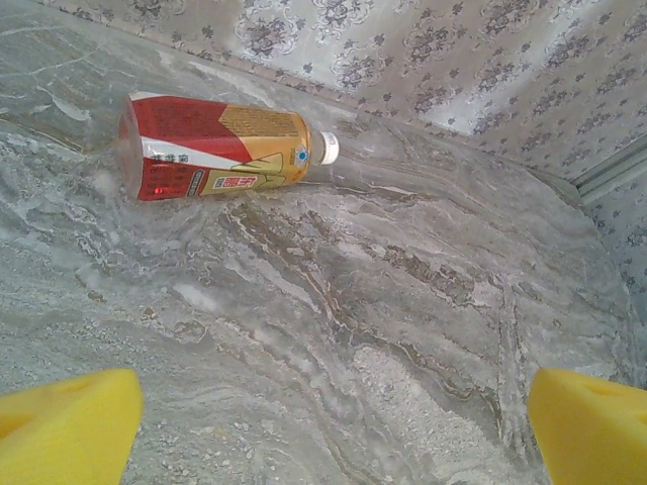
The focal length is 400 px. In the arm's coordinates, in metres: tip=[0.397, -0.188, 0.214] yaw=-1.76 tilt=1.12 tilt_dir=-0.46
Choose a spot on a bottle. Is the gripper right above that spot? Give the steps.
Bottle: at (183, 147)
Where the gripper would land: (175, 463)
Offset right in the picture ≈ -0.047 m (measured parallel to the ground, though from here the point appears right of the landing spot)
Offset up in the picture ≈ 0.180 m
Picture right, in the arm's axes = (cos(yaw), sin(yaw)) = (cos(-1.76), sin(-1.76)) = (-0.188, -0.982)
Picture up, in the arm's axes = (-sin(yaw), cos(yaw)) = (0.982, -0.188)
Move = offset right × picture right + offset up × picture up = -0.047 × (-0.188, -0.982) + 0.180 × (0.982, -0.188) = (0.186, 0.012) m
Target = tip + move = (0.397, -0.188) + (0.186, 0.012) = (0.583, -0.176) m
Distance to move = √(0.186² + 0.012²) = 0.186 m
Lined up (within 0.02 m)? 0.186 ≥ 0.02, so no
